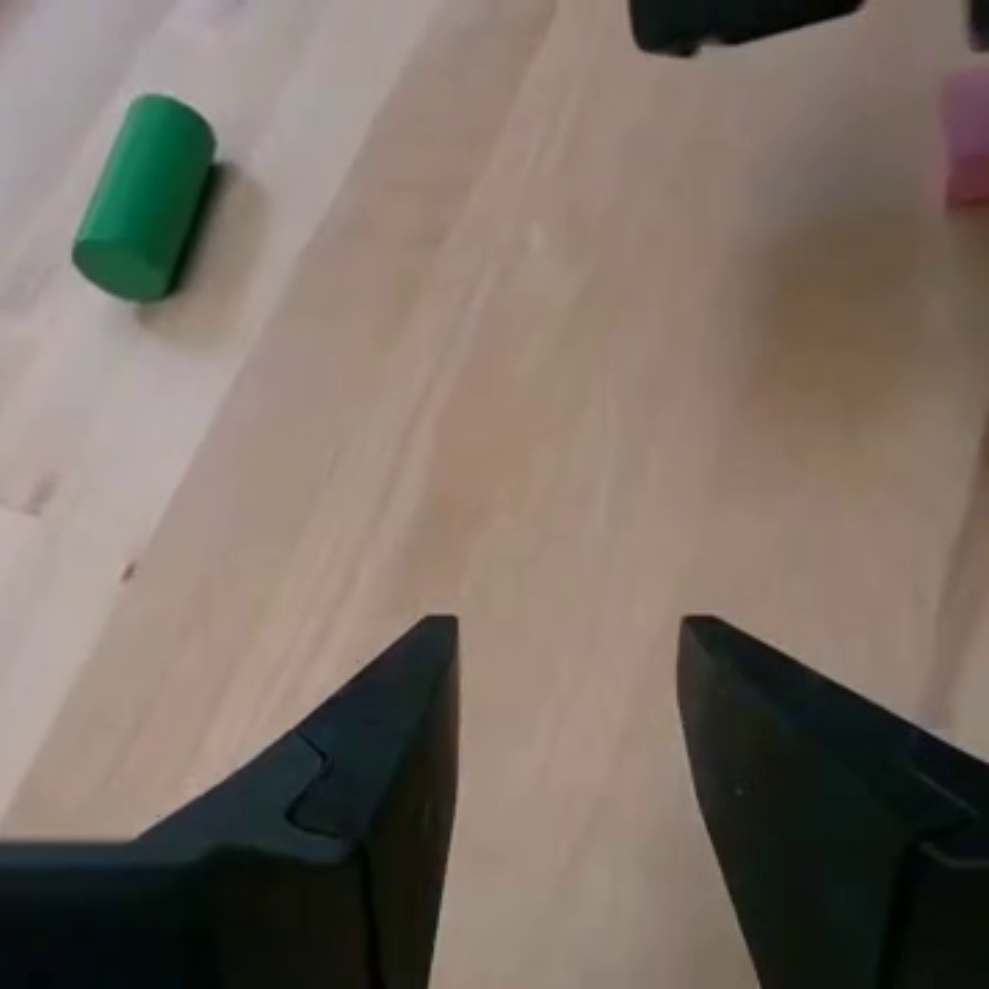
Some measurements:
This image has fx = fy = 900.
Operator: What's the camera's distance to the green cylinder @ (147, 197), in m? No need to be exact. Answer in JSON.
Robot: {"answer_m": 0.28}
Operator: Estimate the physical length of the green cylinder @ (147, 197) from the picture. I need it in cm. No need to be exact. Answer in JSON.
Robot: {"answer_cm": 7}
